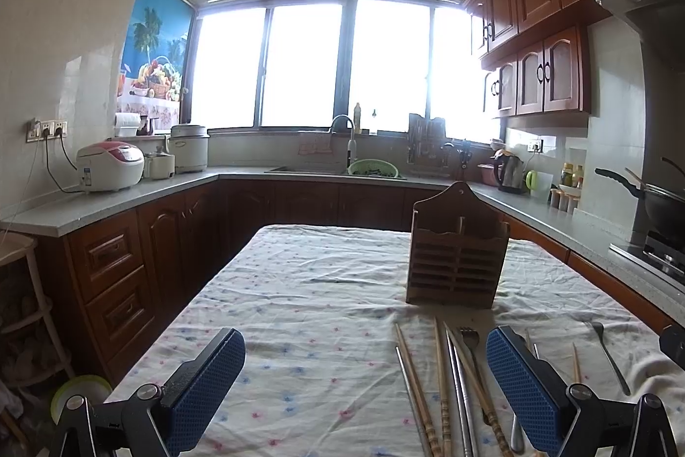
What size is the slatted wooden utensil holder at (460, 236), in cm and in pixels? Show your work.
Real span ≈ 19.3 cm
Edge pixels: (454, 304), (464, 182)
Apparent span = √((464 − 454)² + (304 − 182)²) = 122 px
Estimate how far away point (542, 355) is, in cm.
32.3
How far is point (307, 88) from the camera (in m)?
2.124
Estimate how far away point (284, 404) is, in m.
0.245
